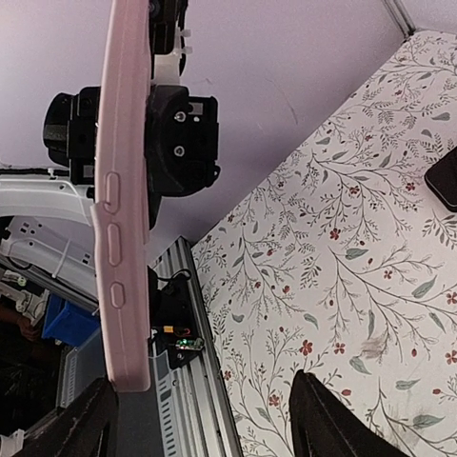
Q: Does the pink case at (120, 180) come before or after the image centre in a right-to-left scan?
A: after
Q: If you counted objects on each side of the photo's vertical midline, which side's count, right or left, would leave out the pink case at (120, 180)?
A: right
